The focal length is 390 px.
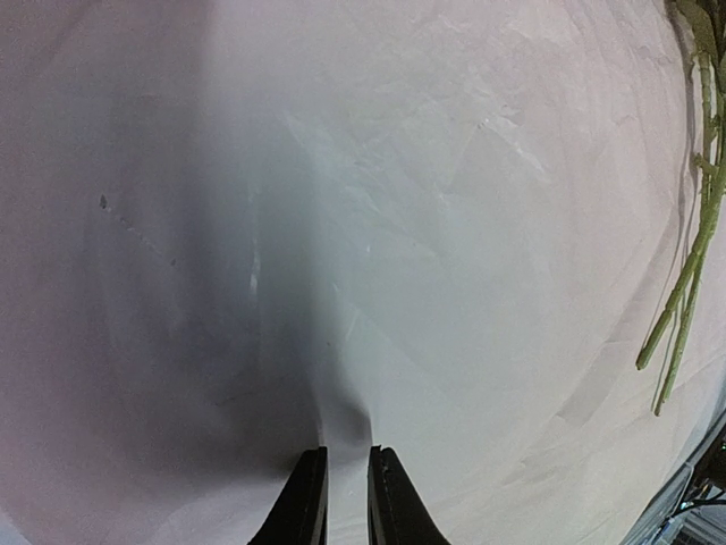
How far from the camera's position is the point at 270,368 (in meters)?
0.082

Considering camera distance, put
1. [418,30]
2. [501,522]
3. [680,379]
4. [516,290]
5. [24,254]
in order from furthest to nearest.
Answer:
[680,379] → [501,522] → [516,290] → [418,30] → [24,254]

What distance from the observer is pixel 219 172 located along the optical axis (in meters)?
0.071

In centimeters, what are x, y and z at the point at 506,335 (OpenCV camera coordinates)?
(4.6, 2.1, 10.9)

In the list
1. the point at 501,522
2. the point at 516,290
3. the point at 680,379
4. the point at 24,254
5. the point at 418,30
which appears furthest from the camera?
the point at 680,379

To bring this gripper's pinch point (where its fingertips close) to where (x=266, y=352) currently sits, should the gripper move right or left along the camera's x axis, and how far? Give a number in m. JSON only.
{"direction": "left", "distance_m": 0.019}

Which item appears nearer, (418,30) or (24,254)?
(24,254)

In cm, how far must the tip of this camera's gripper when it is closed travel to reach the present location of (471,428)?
4.2

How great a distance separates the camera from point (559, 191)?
0.107m

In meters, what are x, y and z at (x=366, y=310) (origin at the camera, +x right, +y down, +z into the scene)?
(0.003, 0.010, 0.089)

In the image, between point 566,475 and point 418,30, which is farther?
point 566,475

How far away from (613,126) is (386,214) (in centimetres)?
10.1

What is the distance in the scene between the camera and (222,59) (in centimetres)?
6.6

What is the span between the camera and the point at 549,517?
15.9cm

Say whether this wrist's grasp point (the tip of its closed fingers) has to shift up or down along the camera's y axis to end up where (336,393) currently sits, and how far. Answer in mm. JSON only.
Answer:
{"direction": "up", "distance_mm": 21}

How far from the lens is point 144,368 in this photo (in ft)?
0.235

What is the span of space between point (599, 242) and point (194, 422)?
13.9cm

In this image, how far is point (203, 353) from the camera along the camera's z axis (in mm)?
76

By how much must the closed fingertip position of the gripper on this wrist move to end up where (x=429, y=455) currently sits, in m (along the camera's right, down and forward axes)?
(0.023, 0.007, 0.014)

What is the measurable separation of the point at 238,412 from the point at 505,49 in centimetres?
11.6

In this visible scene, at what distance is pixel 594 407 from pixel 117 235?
0.191 metres

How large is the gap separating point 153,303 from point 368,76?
6.6 cm

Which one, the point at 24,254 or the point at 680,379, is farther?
the point at 680,379

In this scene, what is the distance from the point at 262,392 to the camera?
8.3cm

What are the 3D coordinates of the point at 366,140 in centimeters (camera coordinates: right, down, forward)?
(0.3, -2.7, 8.1)

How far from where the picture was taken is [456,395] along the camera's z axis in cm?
10.6

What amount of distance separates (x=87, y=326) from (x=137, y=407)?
21 mm
